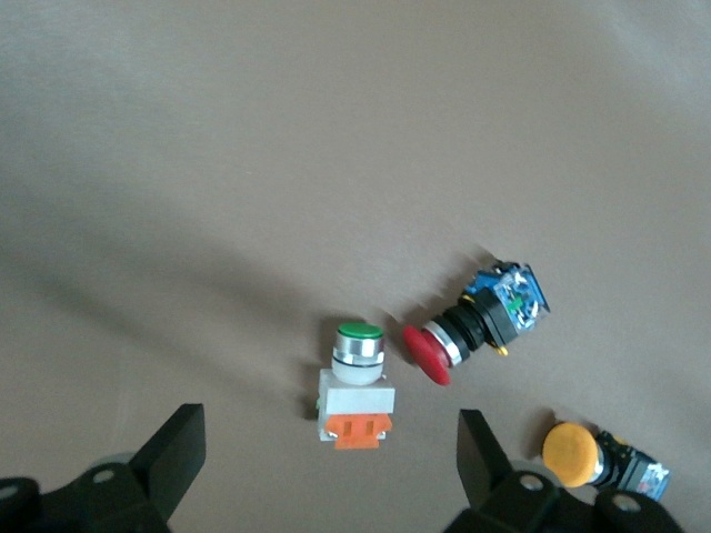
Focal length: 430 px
Is the green-capped button @ 357,330 beyond where the jaws end up after a 3 cm advance along their pointing direction? Yes.
remaining fingertip advance to the orange-block button @ 357,432 (cm)? 5.9 cm forward.
how do i move the hand so it points straight at the green-capped button @ 357,330, left/right and up/down
Use cm. 0.9 cm right and 2.5 cm up should do it.
